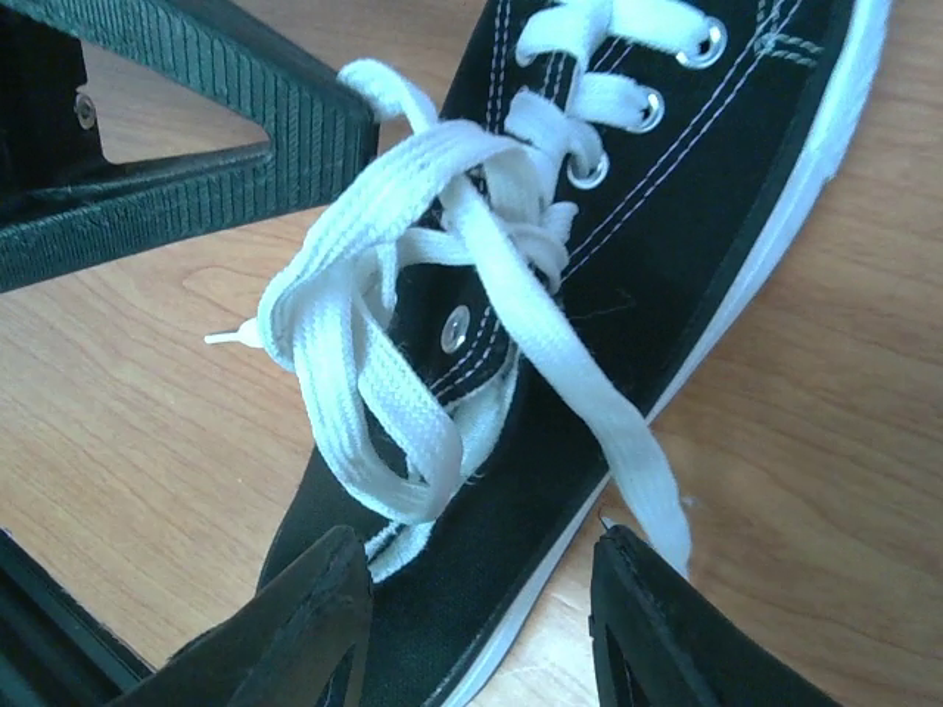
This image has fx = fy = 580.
Is the sneaker at pixel [621, 293] inside 0.095 m of the manipulator's finger tips?
A) Yes
B) No
A) Yes
